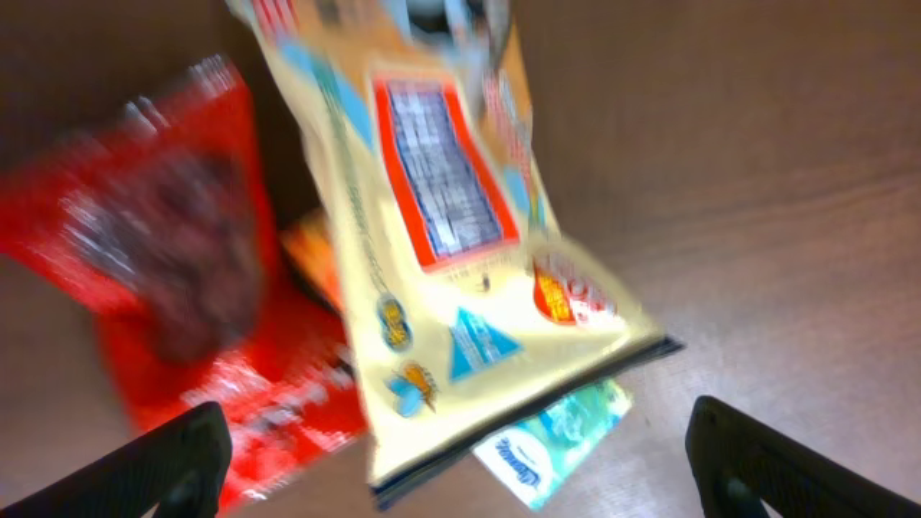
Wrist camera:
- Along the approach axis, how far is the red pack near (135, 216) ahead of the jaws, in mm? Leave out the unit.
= 91
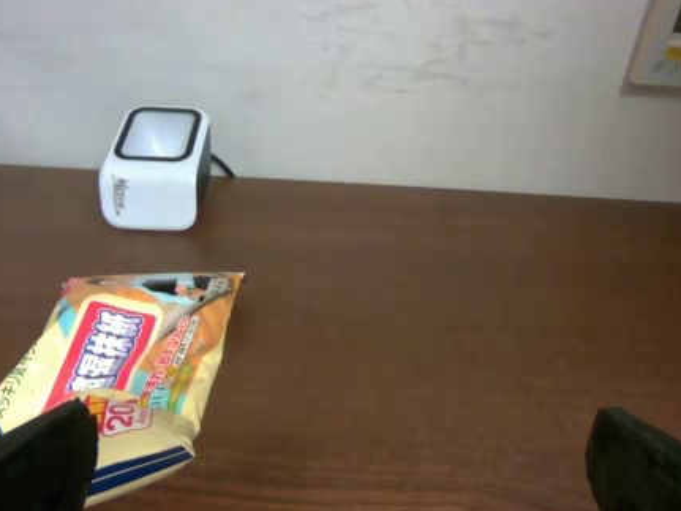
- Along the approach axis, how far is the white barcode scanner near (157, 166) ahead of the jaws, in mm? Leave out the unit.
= 389
